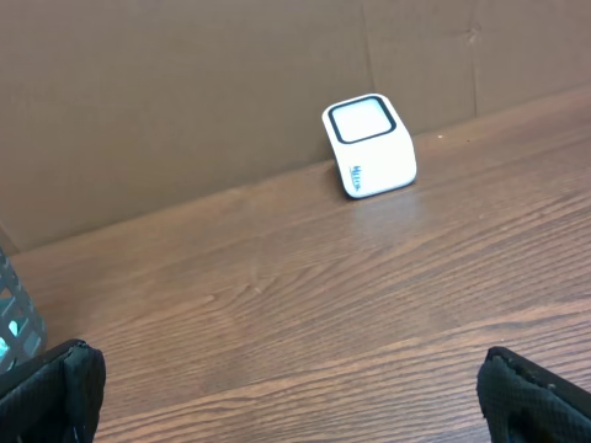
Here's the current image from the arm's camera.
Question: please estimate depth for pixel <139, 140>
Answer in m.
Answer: 0.596

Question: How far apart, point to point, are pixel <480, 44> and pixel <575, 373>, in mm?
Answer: 479

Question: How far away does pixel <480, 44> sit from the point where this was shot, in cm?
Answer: 56.7

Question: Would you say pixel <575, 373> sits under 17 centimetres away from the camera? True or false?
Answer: False

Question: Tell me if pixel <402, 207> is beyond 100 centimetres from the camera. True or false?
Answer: False

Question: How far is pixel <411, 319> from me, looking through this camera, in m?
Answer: 0.313

